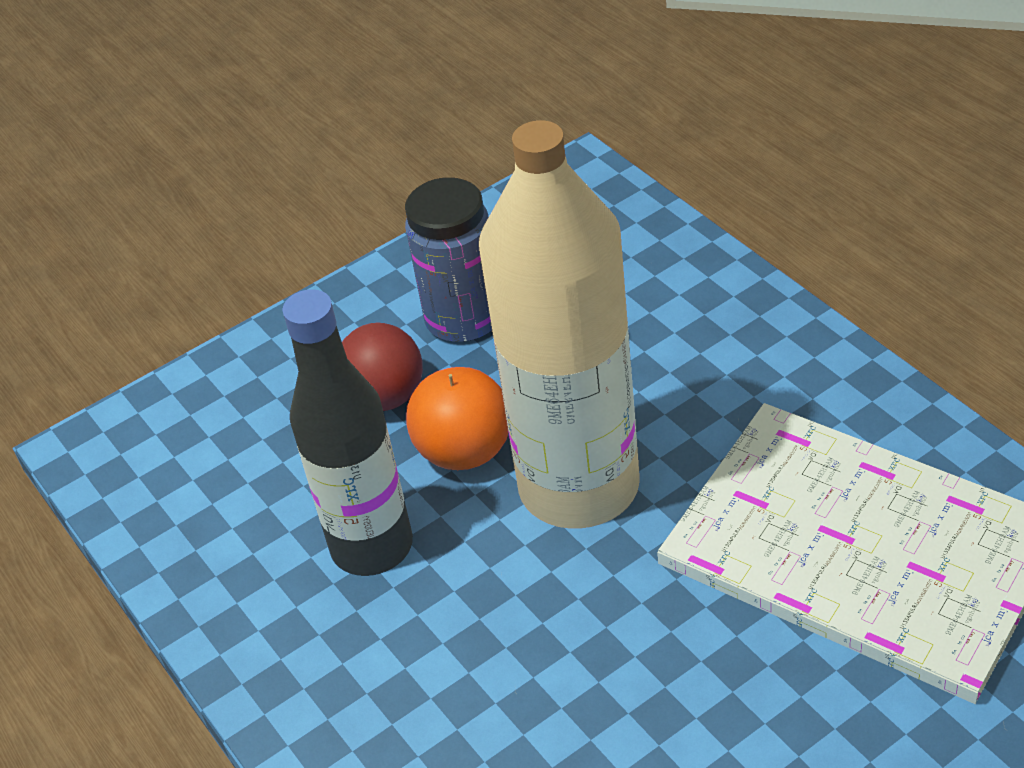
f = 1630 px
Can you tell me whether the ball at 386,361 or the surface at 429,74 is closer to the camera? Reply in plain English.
Between the ball at 386,361 and the surface at 429,74, the lens is nearest to the ball at 386,361.
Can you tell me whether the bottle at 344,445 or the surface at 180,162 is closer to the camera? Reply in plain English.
Between the bottle at 344,445 and the surface at 180,162, the lens is nearest to the bottle at 344,445.
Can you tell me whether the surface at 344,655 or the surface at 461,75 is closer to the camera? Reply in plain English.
Between the surface at 344,655 and the surface at 461,75, the lens is nearest to the surface at 344,655.
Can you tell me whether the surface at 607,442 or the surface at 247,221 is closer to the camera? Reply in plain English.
Between the surface at 607,442 and the surface at 247,221, the lens is nearest to the surface at 607,442.
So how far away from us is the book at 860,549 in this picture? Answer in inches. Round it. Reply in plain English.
The estimated depth of the book at 860,549 from the camera is 43 inches.
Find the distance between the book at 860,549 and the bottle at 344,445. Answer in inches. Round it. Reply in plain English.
The direct distance between the book at 860,549 and the bottle at 344,445 works out to 14 inches.
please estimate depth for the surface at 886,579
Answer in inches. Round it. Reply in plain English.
The surface at 886,579 lies at roughly 42 inches from the camera.
